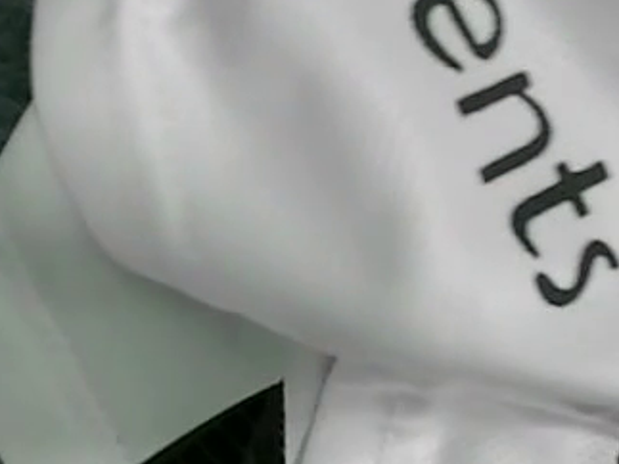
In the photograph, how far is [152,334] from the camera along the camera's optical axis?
13.1 cm

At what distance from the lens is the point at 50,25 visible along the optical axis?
0.451ft

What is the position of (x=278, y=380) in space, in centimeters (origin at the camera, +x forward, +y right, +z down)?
(13.5, -0.5, 2.3)

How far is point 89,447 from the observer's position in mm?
132

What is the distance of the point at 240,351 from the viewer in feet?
0.435

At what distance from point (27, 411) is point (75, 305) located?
0.71 inches

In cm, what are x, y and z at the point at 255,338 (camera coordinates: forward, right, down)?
(13.4, -0.8, 1.6)

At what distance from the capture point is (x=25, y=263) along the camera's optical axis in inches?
5.15

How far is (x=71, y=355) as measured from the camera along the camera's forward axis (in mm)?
132

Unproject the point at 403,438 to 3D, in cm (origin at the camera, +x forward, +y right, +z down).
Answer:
(13.8, 1.5, 3.3)

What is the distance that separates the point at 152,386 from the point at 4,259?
0.029 m

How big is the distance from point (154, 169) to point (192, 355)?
0.029m

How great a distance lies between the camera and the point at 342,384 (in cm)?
13.9

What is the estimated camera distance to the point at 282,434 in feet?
0.441

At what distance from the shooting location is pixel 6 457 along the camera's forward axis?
13.4cm
